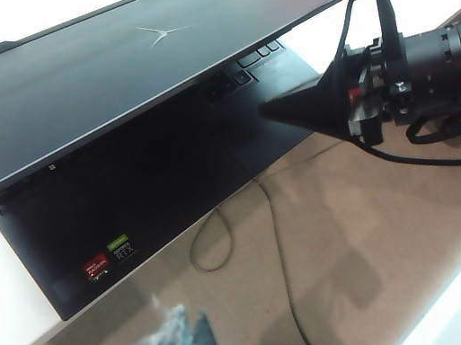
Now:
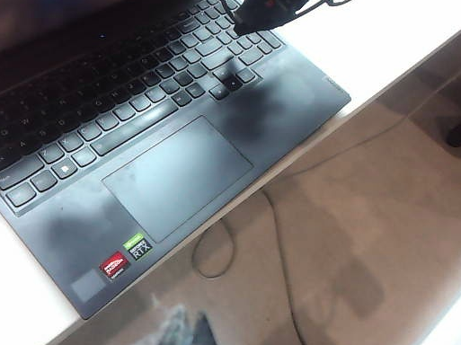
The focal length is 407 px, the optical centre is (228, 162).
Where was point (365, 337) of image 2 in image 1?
[363, 326]
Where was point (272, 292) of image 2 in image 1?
[271, 284]
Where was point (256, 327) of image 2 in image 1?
[255, 319]
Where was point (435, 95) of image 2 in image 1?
hidden
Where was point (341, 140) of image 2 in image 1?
hidden
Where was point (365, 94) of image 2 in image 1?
hidden
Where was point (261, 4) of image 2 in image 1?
moved
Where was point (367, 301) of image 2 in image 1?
[365, 290]
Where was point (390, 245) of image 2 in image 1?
[386, 235]
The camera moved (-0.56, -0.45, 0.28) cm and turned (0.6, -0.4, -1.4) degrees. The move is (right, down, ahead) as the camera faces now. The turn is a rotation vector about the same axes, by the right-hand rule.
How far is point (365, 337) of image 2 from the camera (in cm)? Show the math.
Same point in image 1: (363, 326)
Lens distortion: small
With the camera's turn undone = (363, 326) rotated by (-0.6, 0.4, 1.4) degrees = (363, 335)
Parallax in x = 363 - 365 = -2 px, too small to triangulate
Estimated depth: about 115.5 cm
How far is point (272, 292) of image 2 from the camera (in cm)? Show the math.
Same point in image 1: (271, 284)
Lens distortion: small
With the camera's turn undone = (271, 284) rotated by (-0.6, 0.4, 1.4) degrees = (271, 290)
Parallax in y = 290 - 292 = -2 px, too small to triangulate
Estimated depth: about 116.5 cm
